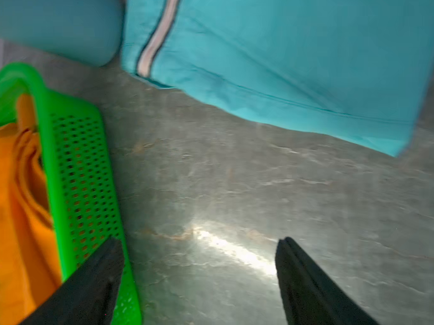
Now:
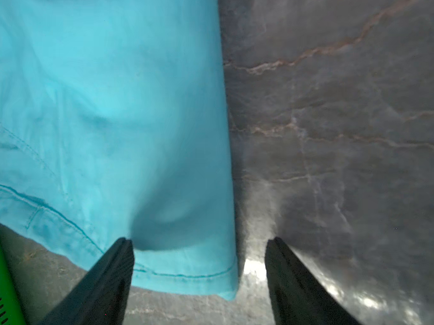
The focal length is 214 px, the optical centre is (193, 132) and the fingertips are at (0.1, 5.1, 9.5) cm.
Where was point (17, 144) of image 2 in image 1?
[206, 29]
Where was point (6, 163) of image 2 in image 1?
[189, 44]
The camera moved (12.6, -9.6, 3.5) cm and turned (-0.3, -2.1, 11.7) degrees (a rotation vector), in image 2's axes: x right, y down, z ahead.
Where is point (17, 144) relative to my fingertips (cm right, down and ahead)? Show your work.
In image 1: (206, 29)
Lens distortion: small
With the camera's turn undone = (206, 29) rotated by (0.3, 2.1, -11.7) degrees = (193, 26)
Disparity in x = 193 − 17 = 176 px
Pixels from centre = 193 − 193 = 0 px
Depth = (focal length × move right − pixels from centre × move ahead) / disparity = (214 × 12.6 − 0 × 3.5) / 176 = (2696.4 − 0) / 176 = 2696.4 / 176 = 15.3 cm
Right of the camera = (x − centre x) × depth / focal length = (17 − 193) × 15.3 / 214 = -12.6 cm
Down from the camera = (y − centre y) × depth / focal length = (144 − 132) × 15.3 / 214 = 0.9 cm
Offset = (right, down, depth) − fingertips = (-12.6, 0.9, 15.3) − (0.1, 5.1, 9.5) = (-12.7, -4.2, 5.8) cm
Between the fingers? no
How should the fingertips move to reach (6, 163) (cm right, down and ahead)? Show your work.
In image 1: (189, 44)
Lens distortion: small
With the camera's turn undone = (189, 44) rotated by (0.3, 2.1, -11.7) degrees = (179, 45)
Disparity in x = 179 − 6 = 173 px
Pixels from centre = 179 − 193 = -14 px
Depth = (focal length × move right − pixels from centre × move ahead) / disparity = (214 × 12.6 − (-14) × 3.5) / 173 = (2696.4 − (-49)) / 173 = 2745.4 / 173 = 15.9 cm
Right of the camera ≈ -14.0 cm
Down from the camera ≈ 2.1 cm
Offset = (right, down, depth) − fingertips = (-14.0, 2.1, 15.9) − (0.1, 5.1, 9.5) = (-14.1, -3.0, 6.4) cm
Between the fingers? no
